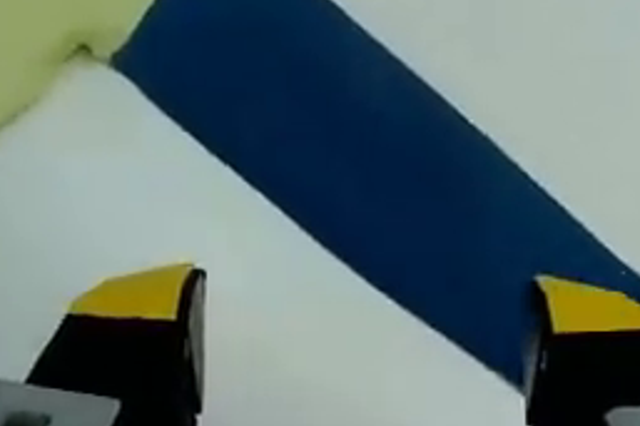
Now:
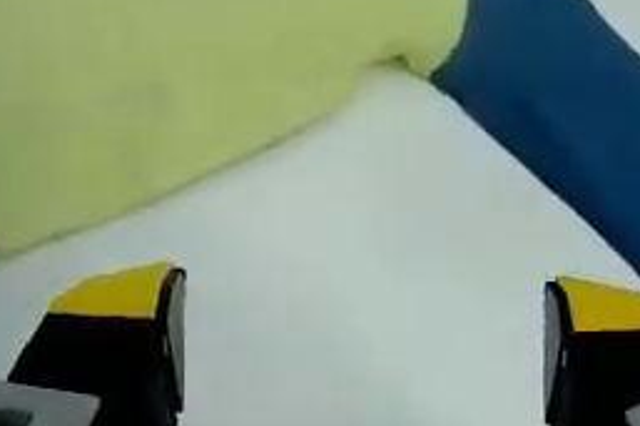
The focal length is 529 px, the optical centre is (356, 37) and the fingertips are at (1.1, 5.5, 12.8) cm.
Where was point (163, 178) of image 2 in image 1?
out of view
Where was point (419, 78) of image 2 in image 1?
[102, 63]
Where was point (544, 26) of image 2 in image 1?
out of view
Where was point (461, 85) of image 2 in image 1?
[137, 65]
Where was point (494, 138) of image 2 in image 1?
[165, 112]
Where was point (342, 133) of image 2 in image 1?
[38, 124]
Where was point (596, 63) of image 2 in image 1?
[288, 24]
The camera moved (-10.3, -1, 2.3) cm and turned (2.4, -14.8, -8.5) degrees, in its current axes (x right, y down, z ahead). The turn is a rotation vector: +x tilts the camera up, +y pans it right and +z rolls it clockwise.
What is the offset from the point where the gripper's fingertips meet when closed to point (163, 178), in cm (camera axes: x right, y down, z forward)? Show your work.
Same point in image 1: out of view, so can't triangulate
Depth by eye ≈ 22.0 cm
Right of the camera ≈ -8.7 cm
Down from the camera ≈ 6.3 cm
Offset = (right, down, depth) − fingertips = (-8.7, 6.3, 22.0) − (1.1, 5.5, 12.8) = (-9.8, 0.8, 9.2) cm
Between the fingers? no
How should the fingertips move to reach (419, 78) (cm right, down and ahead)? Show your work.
Same point in image 1: (102, 63)
Lens distortion: too large to triangulate
Depth by eye ≈ 28.0 cm
Right of the camera = (x − centre x) × depth ÷ focal length = (419 − 356) × 28.0 ÷ 529 = 3.3 cm
Down from the camera = (y − centre y) × depth ÷ focal length = (78 − 37) × 28.0 ÷ 529 = 2.2 cm
Offset = (right, down, depth) − fingertips = (3.3, 2.2, 28.0) − (1.1, 5.5, 12.8) = (2.2, -3.3, 15.2) cm
Between the fingers? no
